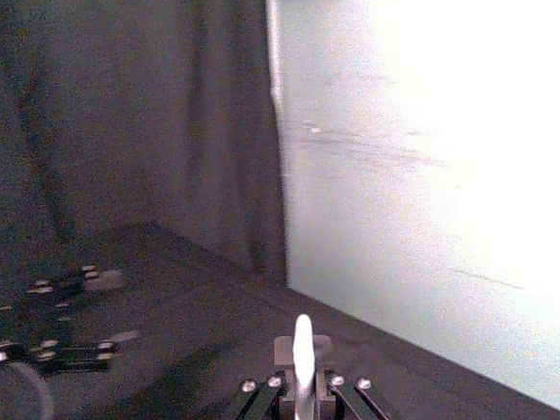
Estimate depth: the spot at pixel <204, 232>. (Unit: centimeters) Answer in JSON. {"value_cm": 92.1}
Estimate depth: the spot at pixel <249, 297>. (Unit: centimeters) Answer in JSON. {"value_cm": 55.5}
Estimate depth: the spot at pixel <240, 49>. (Unit: centimeters) Answer in JSON. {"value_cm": 79.3}
Estimate depth: the spot at pixel <454, 34>. (Unit: centimeters) Answer in JSON. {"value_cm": 59.2}
Estimate depth: the spot at pixel <496, 242>. (Unit: centimeters) Answer in JSON. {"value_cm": 64.6}
Estimate depth: the spot at pixel <246, 147>. (Unit: centimeters) Answer in JSON. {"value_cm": 87.0}
